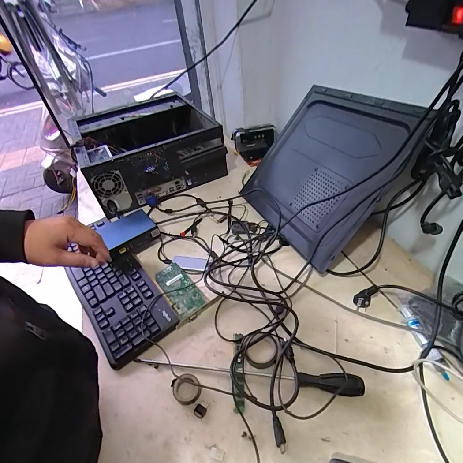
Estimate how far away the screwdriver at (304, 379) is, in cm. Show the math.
Opposite edges: (135, 359), (364, 392)
Actual size across the view: about 39.9 cm
Size in the image = sqrt((364 - 135)^2 + (392 - 359)^2) = 231 px
Focal length: about 280 px
Depth = focal length * actual size / size in the image = 280 * 39.9 / 231 = 48.4 cm
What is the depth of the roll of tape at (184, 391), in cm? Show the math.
Opposite edges: (186, 373), (186, 405)
Actual size across the view: about 5.5 cm
Size in the image = 405 - 373 = 32 px
Depth = focal length * actual size / size in the image = 280 * 5.5 / 32 = 48.1 cm
